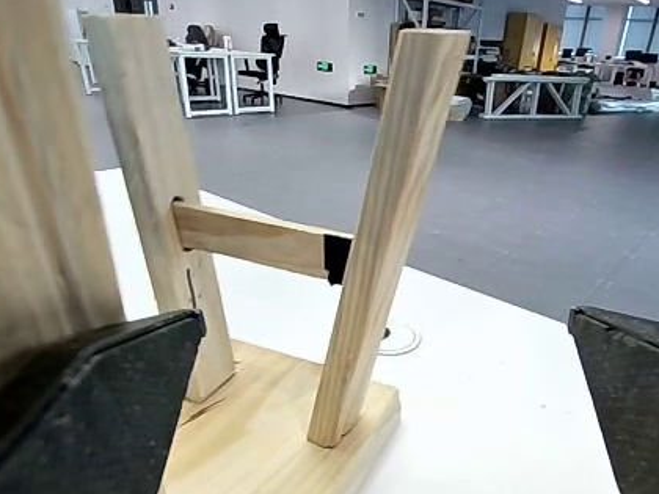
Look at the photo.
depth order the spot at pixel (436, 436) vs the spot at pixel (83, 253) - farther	The spot at pixel (436, 436)
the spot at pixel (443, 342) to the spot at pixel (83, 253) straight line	14 inches
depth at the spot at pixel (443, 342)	16 inches
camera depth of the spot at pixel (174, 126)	10 inches
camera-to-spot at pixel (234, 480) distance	10 inches
